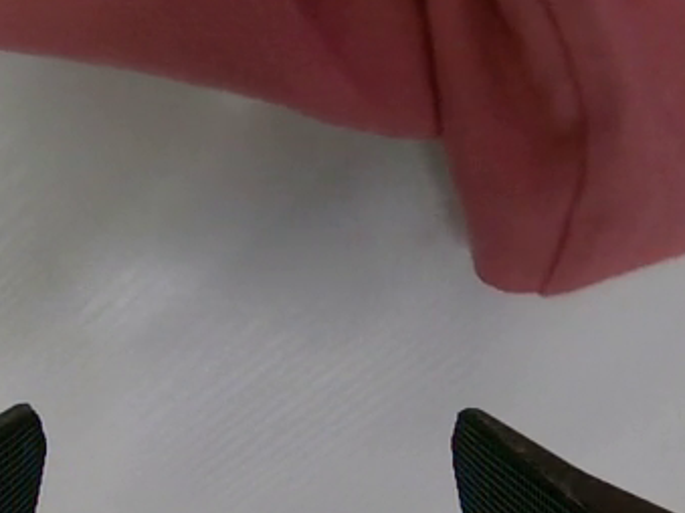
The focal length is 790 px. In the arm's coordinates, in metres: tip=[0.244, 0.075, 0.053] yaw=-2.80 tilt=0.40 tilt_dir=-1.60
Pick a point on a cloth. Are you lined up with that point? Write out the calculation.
Cloth: at (643, 41)
Going straight down, the gripper lands at: (220, 325)
Error right in the image ≈ 0.075 m
Error up in the image ≈ 0.065 m
Image right, in the arm's axes = (cos(yaw), sin(yaw)) = (cos(-2.80), sin(-2.80)) = (-0.942, -0.335)
Image up, in the arm's axes = (-sin(yaw), cos(yaw)) = (0.335, -0.942)
Move = error right * image right + error up * image up = 0.075 * (-0.942, -0.335) + 0.065 * (0.335, -0.942) = (-0.049, -0.086) m
Target = tip + move = (0.244, 0.075) + (-0.049, -0.086) = (0.195, -0.011) m
Distance to move = sqrt((-0.049)^2 + (-0.086)^2) = 0.099 m
Lined up (within 0.02 m)? 0.099 >= 0.02, so no
